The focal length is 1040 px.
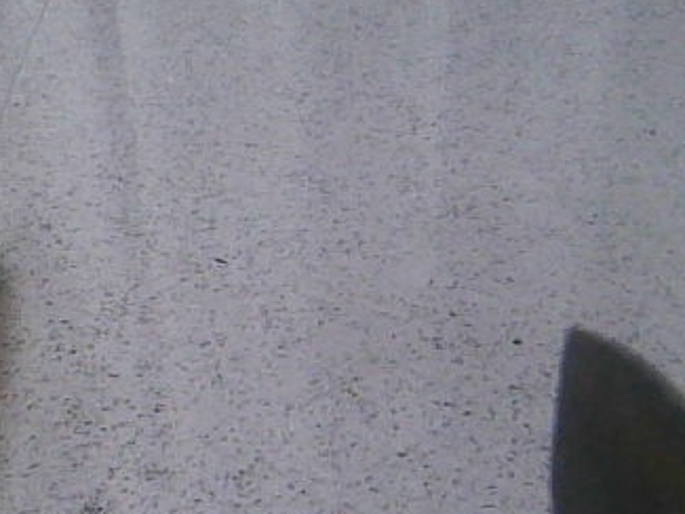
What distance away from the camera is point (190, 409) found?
1.235 ft

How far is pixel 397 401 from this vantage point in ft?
1.25

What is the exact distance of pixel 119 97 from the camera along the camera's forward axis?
0.56 metres

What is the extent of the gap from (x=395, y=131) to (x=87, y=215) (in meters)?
0.16

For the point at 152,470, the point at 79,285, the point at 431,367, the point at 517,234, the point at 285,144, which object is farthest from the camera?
the point at 285,144

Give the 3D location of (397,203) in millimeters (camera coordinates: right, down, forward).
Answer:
(25, -25, 481)

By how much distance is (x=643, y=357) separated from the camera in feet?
1.32

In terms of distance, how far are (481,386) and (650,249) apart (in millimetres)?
113

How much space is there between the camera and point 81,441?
1.193ft

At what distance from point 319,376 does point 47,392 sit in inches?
3.98

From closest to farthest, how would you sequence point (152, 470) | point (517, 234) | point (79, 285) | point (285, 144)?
point (152, 470), point (79, 285), point (517, 234), point (285, 144)

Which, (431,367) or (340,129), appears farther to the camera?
(340,129)

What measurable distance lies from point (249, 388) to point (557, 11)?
14.38 inches

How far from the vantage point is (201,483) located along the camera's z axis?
1.149ft

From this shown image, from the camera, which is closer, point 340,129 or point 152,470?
point 152,470

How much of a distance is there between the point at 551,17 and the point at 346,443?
1.191 ft

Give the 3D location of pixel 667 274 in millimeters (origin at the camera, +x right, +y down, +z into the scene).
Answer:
(130, 6, 442)

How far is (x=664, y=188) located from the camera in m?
0.49

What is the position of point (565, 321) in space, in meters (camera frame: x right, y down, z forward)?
(0.085, 0.024, 0.418)

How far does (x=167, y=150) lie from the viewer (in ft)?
1.69

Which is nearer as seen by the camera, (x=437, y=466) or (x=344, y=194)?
(x=437, y=466)

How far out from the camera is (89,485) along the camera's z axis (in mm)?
349

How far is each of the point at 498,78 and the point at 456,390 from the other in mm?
242
